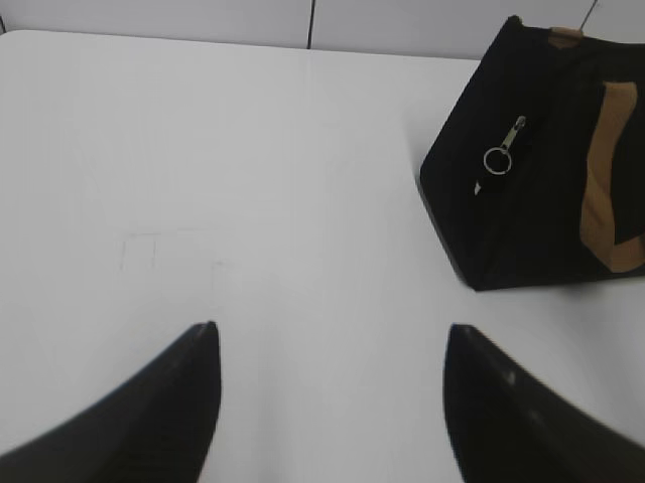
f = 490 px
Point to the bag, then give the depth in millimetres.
524,211, 354 mm
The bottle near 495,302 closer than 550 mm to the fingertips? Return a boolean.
No bottle in this image.
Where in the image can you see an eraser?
Eraser not visible.
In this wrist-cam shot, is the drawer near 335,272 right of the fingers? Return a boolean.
Not found.
